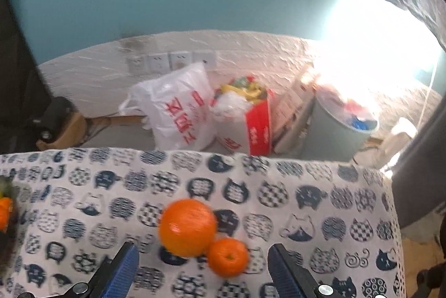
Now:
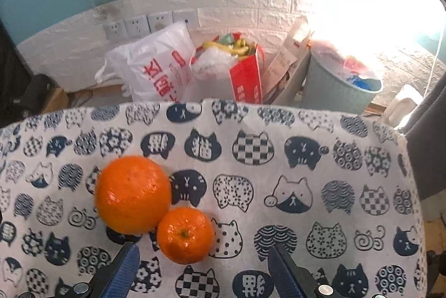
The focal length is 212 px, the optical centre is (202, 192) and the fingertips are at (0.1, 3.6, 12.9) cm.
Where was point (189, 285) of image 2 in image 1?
[226, 294]
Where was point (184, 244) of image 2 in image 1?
[229, 264]
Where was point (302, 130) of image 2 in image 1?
[308, 180]
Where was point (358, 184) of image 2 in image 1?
[349, 218]
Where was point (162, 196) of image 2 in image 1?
[212, 229]
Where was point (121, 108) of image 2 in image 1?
[168, 154]
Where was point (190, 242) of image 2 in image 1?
[233, 263]
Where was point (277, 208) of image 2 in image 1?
[289, 238]
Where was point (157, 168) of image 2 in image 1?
[209, 210]
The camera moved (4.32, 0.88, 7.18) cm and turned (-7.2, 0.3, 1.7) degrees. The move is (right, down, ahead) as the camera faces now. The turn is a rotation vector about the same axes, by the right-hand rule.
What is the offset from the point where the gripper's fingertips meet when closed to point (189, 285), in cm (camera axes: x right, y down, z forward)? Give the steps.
Match in image 1: (226, 294)
Lens distortion: too large to triangulate
Depth ≈ 17.8 cm
Right of the camera ≈ -1.1 cm
Down from the camera ≈ 8.3 cm
Offset = (right, down, depth) - fingertips = (-1.1, 8.3, 17.8) - (0.1, 3.6, 12.9) = (-1.2, 4.7, 4.9) cm
Between the fingers? no
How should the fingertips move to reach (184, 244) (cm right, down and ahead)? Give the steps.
Match in image 1: (229, 264)
Lens distortion: small
Without the rotation = (229, 264) rotated by (7.2, -0.3, -1.7) degrees = (229, 235)
Parallax in x = 229 - 184 = 45 px
Pixels from centre = 229 - 202 = 27 px
Depth = (focal length * move right - pixels from centre * move ahead) / parallax = (212 * 4.32 - 27 * 7.18) / 45 = (915.84 - 193.86) / 45 = 721.98 / 45 = 16.0 cm
Right of the camera = (x - centre x) * depth / focal length = (184 - 202) * 16.0 / 212 = -1.4 cm
Down from the camera = (y - centre y) * depth / focal length = (244 - 192) * 16.0 / 212 = 3.9 cm
Offset = (right, down, depth) - fingertips = (-1.4, 3.9, 16.0) - (0.1, 3.6, 12.9) = (-1.5, 0.3, 3.1) cm
Between the fingers? no
